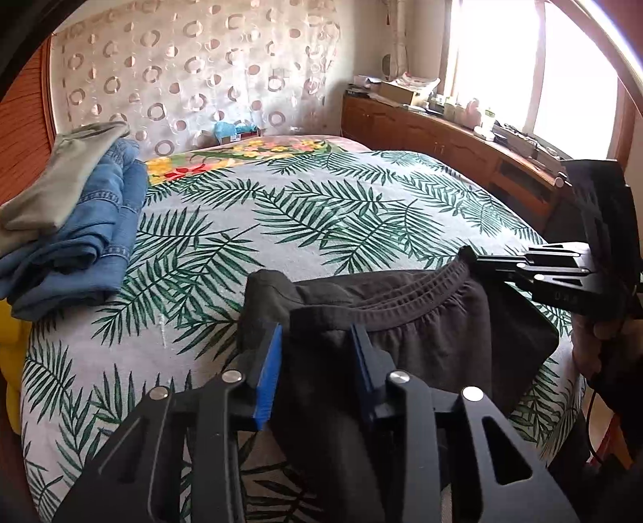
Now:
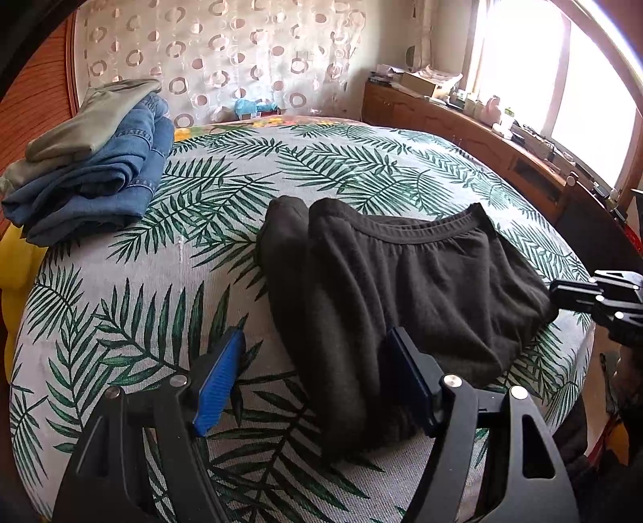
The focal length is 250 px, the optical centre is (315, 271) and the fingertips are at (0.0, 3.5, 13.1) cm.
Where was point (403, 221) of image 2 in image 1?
[394, 281]
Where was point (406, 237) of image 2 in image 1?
[402, 315]
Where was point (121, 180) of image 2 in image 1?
[92, 254]
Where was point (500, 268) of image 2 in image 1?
[499, 318]
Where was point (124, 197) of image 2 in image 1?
[99, 271]
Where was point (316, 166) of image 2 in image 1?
[296, 213]
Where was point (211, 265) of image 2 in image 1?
[196, 351]
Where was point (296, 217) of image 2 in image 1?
[277, 301]
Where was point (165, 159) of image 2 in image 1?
[138, 213]
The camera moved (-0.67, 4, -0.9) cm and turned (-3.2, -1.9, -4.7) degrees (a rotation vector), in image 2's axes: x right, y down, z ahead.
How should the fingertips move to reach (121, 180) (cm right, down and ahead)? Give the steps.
Match in image 1: (92, 254)
Lens distortion: too large to triangulate
Depth by eye ≈ 14.9 cm
Right of the camera ≈ -16.1 cm
Down from the camera ≈ -7.6 cm
Offset = (right, down, depth) − fingertips = (-16.1, -7.6, 14.9) − (0.0, 3.5, 13.1) = (-16.1, -11.1, 1.8) cm
Would the fingertips close on that exact spot? no
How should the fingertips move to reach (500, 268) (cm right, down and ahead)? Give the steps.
Match in image 1: (499, 318)
Lens distortion: too large to triangulate
Depth by eye ≈ 15.1 cm
Right of the camera ≈ 14.1 cm
Down from the camera ≈ -0.2 cm
Offset = (right, down, depth) − fingertips = (14.1, -0.2, 15.1) − (0.0, 3.5, 13.1) = (14.1, -3.7, 2.0) cm
Would the fingertips close on that exact spot? no
